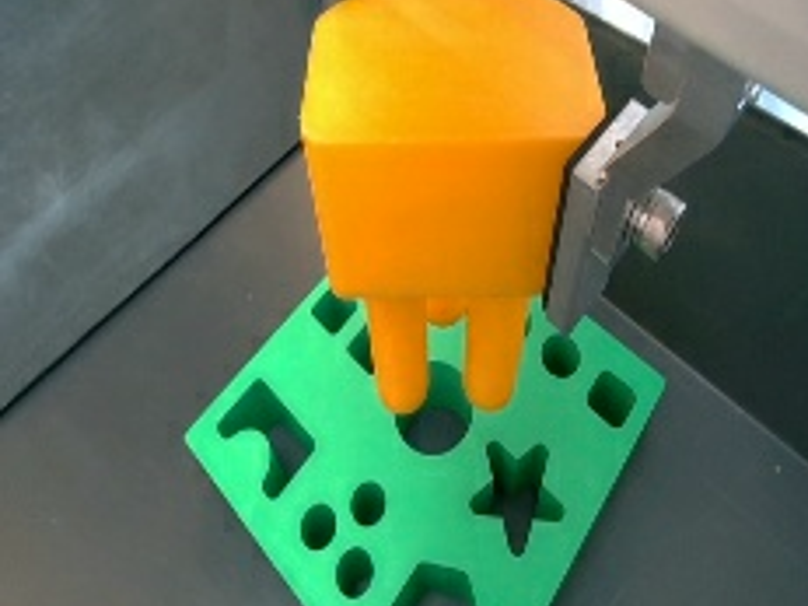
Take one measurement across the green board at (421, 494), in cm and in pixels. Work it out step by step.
Physical size ≈ 23.6 cm
Edge pixels: (226, 390), (566, 572)
Size in the image = √((566 − 226)² + (572 − 390)²) = 386 px
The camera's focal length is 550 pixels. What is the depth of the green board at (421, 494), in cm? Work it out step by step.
Depth = focal length × physical size / size in the image = 550 × 23.6 / 386 = 33.6 cm
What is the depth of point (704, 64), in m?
0.088
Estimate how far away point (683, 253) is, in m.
0.384
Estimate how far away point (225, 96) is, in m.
0.512
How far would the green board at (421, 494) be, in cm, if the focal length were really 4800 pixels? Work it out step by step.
Depth = focal length × physical size / size in the image = 4800 × 23.6 / 386 = 293.5 cm
